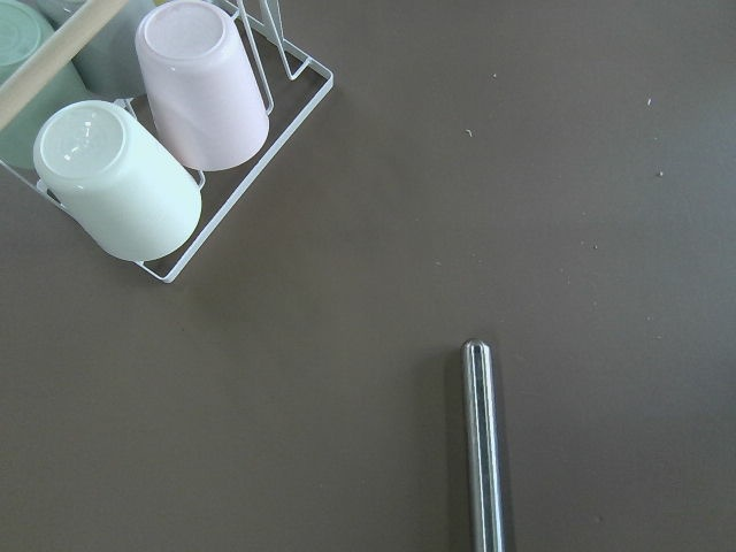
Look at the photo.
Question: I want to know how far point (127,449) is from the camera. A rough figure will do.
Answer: The z-distance from the camera to point (127,449) is 40cm.

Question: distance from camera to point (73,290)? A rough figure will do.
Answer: The z-distance from the camera to point (73,290) is 43cm.

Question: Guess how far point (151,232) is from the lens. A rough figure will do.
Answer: The estimated depth of point (151,232) from the camera is 33cm.

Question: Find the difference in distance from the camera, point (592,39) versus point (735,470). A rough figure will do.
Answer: With point (735,470) set to zero depth, point (592,39) sits at 7cm.

